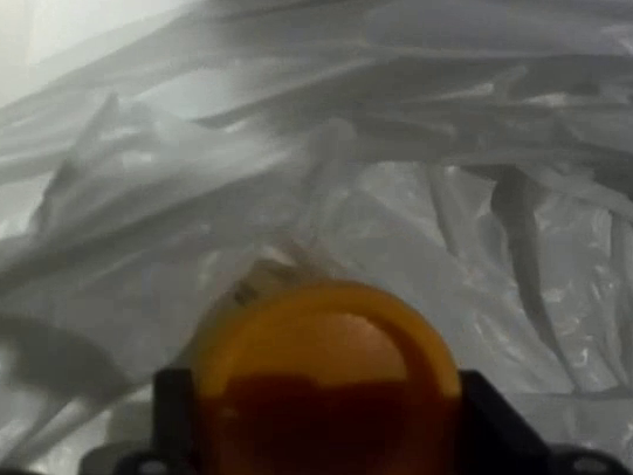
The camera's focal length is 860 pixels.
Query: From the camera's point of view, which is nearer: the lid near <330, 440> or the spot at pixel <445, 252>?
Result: lid near <330, 440>
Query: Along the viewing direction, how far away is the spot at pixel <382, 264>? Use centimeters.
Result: 21.2
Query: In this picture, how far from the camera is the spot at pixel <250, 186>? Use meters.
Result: 0.152
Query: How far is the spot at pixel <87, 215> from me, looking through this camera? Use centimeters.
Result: 14.5
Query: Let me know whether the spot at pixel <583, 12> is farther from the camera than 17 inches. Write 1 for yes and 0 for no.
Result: 0
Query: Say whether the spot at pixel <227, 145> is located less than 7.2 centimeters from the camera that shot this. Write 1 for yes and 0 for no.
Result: 0
